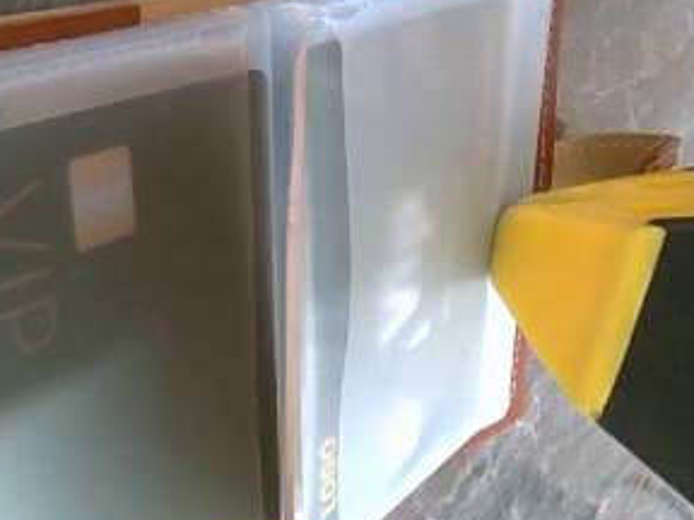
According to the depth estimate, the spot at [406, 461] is 7.0 inches from the camera.
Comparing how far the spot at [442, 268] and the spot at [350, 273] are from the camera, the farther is the spot at [442, 268].
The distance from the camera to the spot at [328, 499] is 6.2 inches.
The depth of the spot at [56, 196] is 4.2 inches.
